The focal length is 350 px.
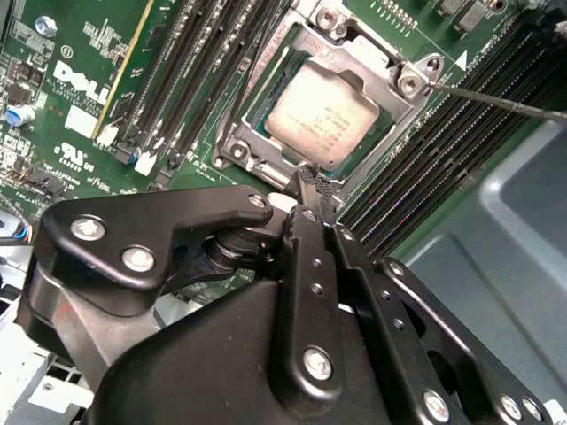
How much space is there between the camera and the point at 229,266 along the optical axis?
0.365ft

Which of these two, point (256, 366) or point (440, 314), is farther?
point (440, 314)

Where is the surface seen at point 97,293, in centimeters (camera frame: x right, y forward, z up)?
(-3.5, 6.6, -1.6)

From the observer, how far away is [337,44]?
15.0 cm

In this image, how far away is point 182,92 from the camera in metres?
0.161

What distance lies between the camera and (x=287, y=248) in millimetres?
104

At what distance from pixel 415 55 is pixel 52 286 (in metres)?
0.158

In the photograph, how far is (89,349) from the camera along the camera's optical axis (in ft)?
0.204

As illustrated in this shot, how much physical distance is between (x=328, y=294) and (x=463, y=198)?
138mm

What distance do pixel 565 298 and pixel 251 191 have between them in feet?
0.383

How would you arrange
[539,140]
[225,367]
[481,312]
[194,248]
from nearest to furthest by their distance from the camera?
[225,367]
[194,248]
[481,312]
[539,140]

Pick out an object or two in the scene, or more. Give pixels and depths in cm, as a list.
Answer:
- thin metal locking lever (505,101): 11.4 cm
- cpu cover (376,60): 15.0 cm
- dark rod (238,102): 16.1 cm

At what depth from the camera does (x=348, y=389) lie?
2.71 inches

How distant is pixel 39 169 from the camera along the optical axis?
18.3 centimetres

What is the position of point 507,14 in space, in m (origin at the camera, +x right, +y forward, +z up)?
(0.094, 0.145, 0.082)

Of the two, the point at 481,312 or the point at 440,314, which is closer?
the point at 440,314

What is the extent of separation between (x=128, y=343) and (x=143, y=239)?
0.070 feet

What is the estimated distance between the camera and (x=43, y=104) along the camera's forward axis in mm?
166
